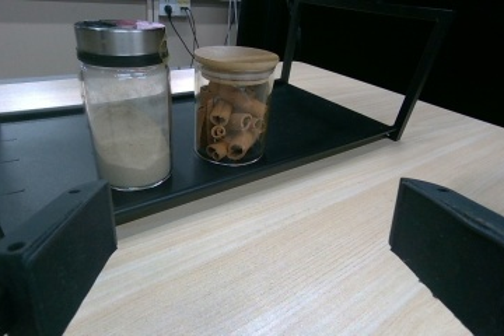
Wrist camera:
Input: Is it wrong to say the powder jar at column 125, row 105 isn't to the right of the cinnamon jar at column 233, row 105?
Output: no
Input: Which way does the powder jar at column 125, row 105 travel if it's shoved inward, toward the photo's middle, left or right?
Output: right
